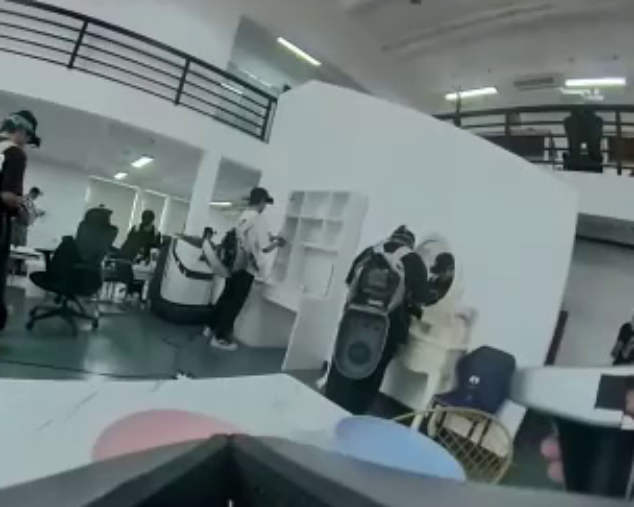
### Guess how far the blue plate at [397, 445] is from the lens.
Maybe 581 millimeters.

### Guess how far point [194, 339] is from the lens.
Maybe 2943 millimeters.

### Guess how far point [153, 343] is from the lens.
Maybe 2470 millimeters.

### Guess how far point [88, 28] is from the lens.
Maybe 2860 millimeters.

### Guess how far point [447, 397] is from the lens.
Maybe 2097 millimeters.

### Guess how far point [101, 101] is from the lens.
Maybe 3028 millimeters.

